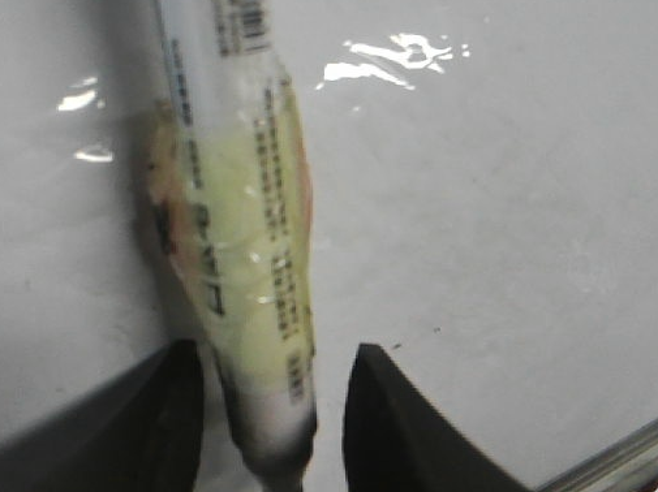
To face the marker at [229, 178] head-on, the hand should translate 0.6 cm left and 4.6 cm up.
